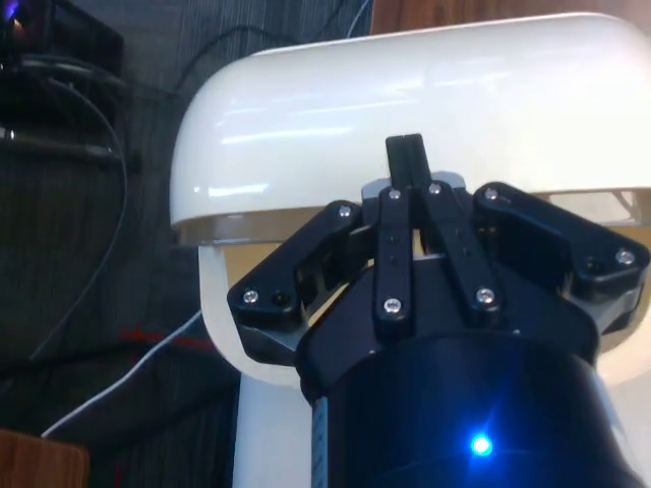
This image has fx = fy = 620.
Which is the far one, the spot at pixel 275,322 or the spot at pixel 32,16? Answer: the spot at pixel 32,16
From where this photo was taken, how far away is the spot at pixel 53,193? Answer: around 1541mm
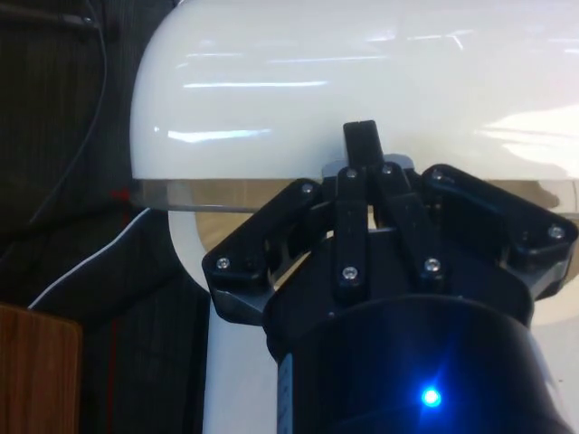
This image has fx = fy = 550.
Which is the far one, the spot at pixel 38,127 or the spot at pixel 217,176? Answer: the spot at pixel 38,127
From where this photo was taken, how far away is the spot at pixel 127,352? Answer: around 1591mm
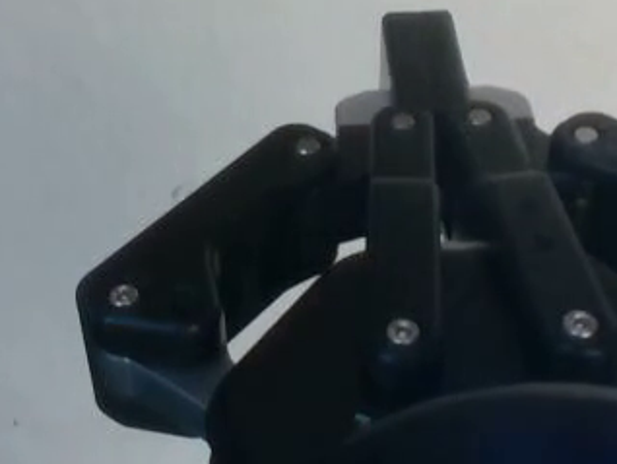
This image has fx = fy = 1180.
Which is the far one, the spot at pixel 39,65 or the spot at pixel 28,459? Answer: the spot at pixel 28,459
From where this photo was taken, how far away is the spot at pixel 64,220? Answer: around 641mm
